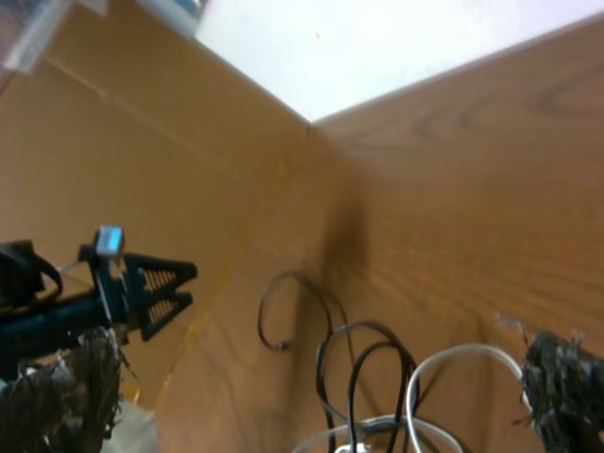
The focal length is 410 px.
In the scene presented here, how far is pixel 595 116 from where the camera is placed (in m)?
0.348

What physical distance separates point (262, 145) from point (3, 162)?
21.84 inches

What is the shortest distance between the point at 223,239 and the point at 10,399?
96.3cm

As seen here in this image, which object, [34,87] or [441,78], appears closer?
[441,78]

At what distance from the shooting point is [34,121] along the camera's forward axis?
2.818 feet

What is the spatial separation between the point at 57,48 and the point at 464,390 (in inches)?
38.71

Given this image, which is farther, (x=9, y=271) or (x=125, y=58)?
(x=125, y=58)

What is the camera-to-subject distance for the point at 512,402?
28.7 centimetres

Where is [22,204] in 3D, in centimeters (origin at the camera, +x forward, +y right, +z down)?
(86.2, -58.6, -4.6)

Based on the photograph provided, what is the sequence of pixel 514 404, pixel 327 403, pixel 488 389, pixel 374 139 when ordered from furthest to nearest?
pixel 374 139 > pixel 327 403 > pixel 488 389 > pixel 514 404

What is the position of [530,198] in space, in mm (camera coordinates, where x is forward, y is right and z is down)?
(363, 207, -26)

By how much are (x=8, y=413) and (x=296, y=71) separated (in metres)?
0.877

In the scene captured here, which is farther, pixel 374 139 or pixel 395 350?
pixel 374 139

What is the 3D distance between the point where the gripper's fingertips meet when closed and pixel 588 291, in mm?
273

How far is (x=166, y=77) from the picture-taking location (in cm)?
94.6

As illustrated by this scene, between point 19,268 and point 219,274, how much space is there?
0.617 m

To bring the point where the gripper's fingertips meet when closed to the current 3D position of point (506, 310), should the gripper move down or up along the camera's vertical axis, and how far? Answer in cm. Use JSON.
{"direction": "down", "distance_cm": 3.4}

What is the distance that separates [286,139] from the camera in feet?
3.490

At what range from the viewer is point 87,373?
8.6cm

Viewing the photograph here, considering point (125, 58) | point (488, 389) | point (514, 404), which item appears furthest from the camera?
point (125, 58)

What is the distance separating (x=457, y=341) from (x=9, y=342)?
42.3 centimetres

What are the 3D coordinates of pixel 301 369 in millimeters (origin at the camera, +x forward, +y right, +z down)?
(533, -1, 186)

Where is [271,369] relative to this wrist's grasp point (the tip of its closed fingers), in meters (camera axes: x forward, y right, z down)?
(0.501, -0.047, 0.173)

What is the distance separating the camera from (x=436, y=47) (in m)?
0.579

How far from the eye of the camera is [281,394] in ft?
1.784

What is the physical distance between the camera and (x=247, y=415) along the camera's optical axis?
1.929ft

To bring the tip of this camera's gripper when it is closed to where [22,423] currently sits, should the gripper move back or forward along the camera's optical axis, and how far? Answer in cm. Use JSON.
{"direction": "back", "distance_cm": 2.6}
